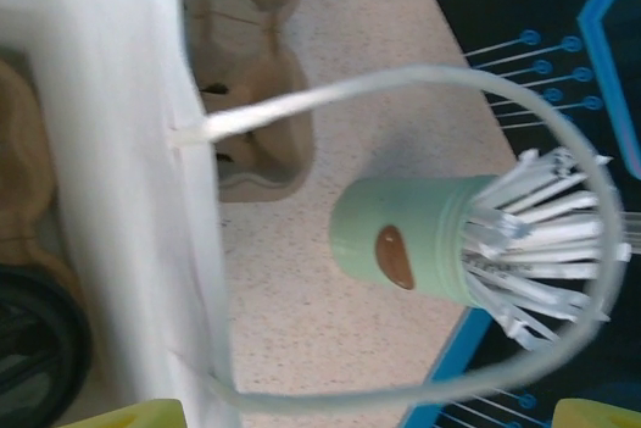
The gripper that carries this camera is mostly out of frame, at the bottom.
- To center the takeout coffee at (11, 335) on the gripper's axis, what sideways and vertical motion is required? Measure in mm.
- 167 millimetres to the left, 66 millimetres down.
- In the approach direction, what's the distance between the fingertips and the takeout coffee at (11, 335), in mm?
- 112 millimetres.
